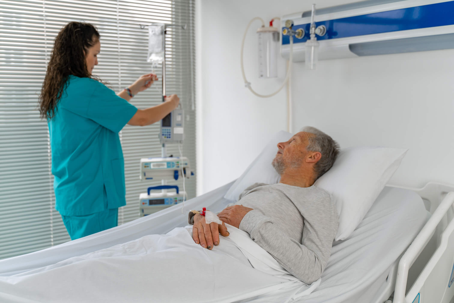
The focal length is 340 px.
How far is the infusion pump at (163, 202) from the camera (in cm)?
217.8
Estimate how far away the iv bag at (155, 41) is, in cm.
225.4
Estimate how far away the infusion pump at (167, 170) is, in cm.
216.6
